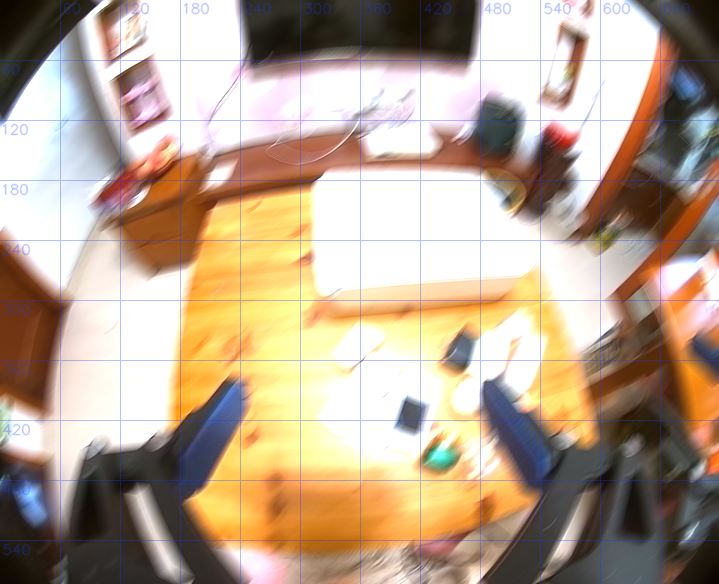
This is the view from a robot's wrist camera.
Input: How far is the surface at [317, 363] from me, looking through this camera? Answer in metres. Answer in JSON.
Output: {"result_m": 0.363}
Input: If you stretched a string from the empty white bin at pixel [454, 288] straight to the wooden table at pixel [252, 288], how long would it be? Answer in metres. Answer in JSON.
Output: {"result_m": 0.309}
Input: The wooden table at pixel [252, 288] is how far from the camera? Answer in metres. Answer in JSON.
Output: {"result_m": 0.423}
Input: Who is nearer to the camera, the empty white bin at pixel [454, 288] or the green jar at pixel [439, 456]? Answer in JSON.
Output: {"result": "green jar"}
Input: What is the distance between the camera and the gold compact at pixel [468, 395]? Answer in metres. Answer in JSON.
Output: {"result_m": 0.323}
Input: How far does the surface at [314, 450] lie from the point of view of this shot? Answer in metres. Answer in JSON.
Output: {"result_m": 0.304}
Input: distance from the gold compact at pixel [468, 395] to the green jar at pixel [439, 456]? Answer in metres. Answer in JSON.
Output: {"result_m": 0.092}
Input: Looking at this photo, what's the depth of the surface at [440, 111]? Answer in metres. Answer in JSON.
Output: {"result_m": 1.196}
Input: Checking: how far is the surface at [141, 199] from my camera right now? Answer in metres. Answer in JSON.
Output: {"result_m": 0.854}
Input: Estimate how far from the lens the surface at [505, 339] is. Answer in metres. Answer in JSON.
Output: {"result_m": 0.365}
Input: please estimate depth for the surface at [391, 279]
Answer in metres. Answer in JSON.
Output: {"result_m": 0.329}
